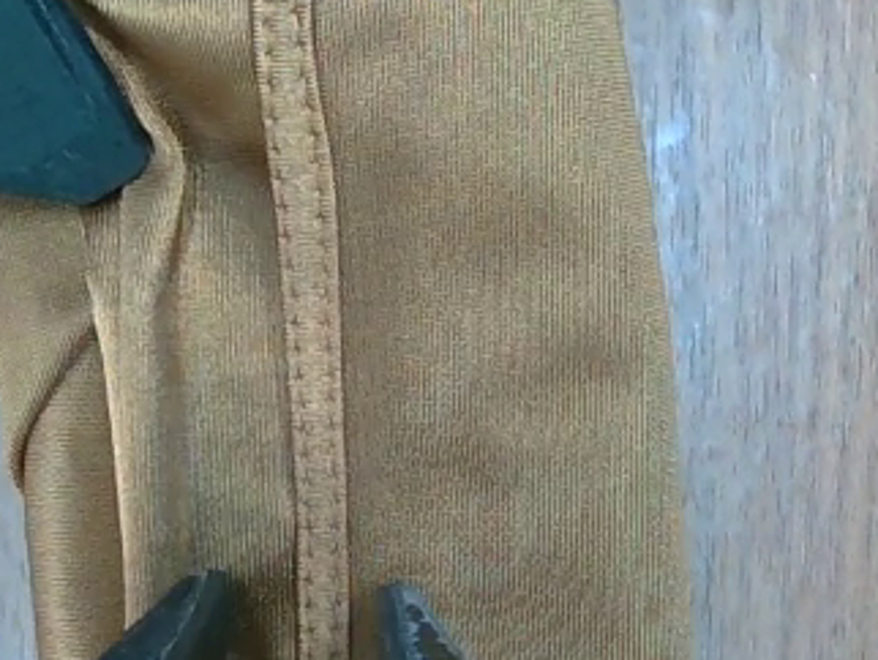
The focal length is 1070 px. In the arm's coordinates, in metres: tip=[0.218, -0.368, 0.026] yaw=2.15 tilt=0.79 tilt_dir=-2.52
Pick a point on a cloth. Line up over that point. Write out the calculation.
Cloth: at (350, 353)
Where the gripper would land: (307, 589)
Error right in the image ~ 0.006 m
Error up in the image ~ 0.035 m
Image right, in the arm's axes = (cos(yaw), sin(yaw)) = (cos(2.15), sin(2.15)) = (-0.547, 0.837)
Image up, in the arm's axes = (-sin(yaw), cos(yaw)) = (-0.837, -0.547)
Move = error right * image right + error up * image up = 0.006 * (-0.547, 0.837) + 0.035 * (-0.837, -0.547) = (-0.033, -0.014) m
Target = tip + move = (0.218, -0.368) + (-0.033, -0.014) = (0.185, -0.382) m
Length of the move = sqrt((-0.033)**2 + (-0.014)**2) = 0.036 m
Lined up to begin with (within 0.02 m)? 0.036 >= 0.02, so no
